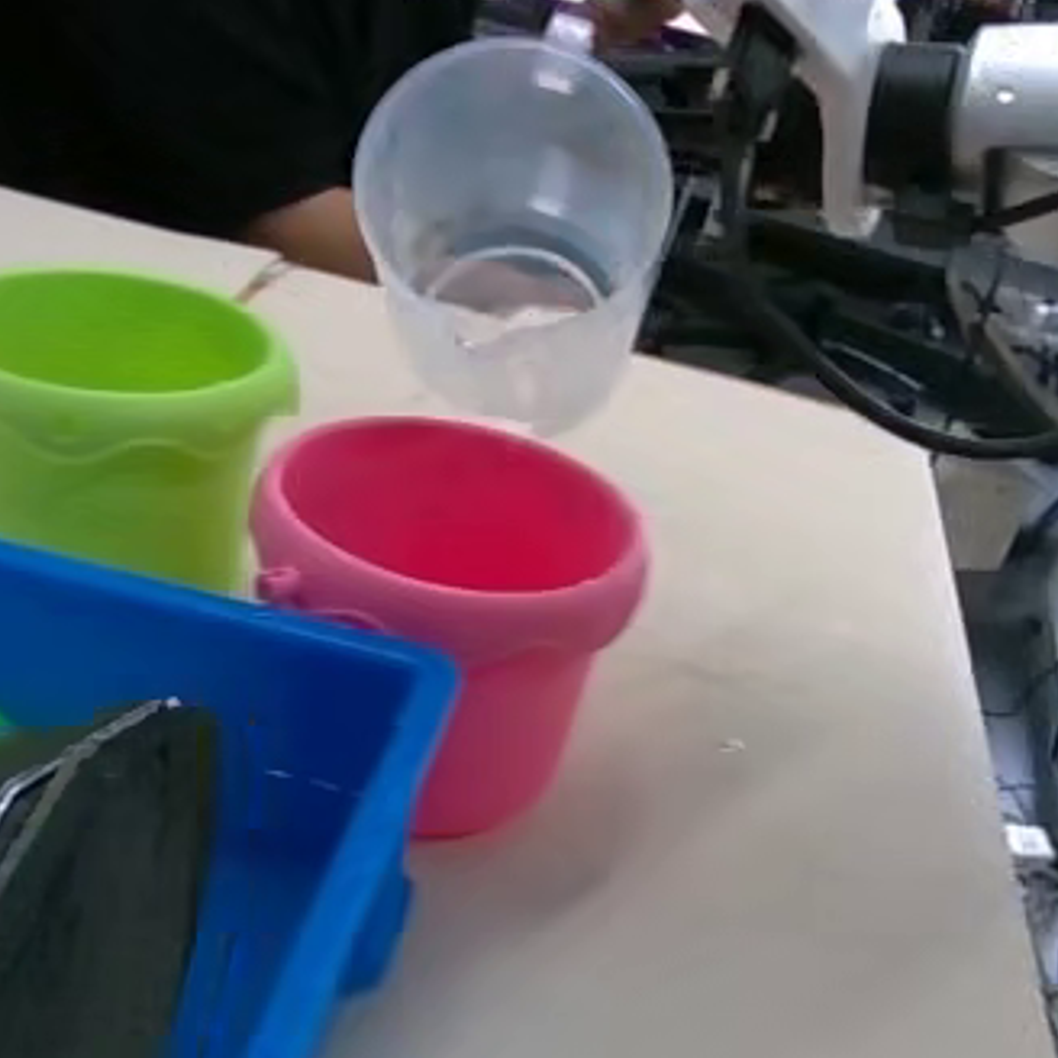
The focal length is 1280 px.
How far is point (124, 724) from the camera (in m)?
0.082
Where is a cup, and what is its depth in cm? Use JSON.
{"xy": [514, 175], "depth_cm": 38.2}
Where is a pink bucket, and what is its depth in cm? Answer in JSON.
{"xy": [456, 537], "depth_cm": 39.6}
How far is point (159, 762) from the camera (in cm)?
8.4
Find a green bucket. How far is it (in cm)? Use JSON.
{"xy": [104, 401], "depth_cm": 34.4}
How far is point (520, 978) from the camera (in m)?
0.329
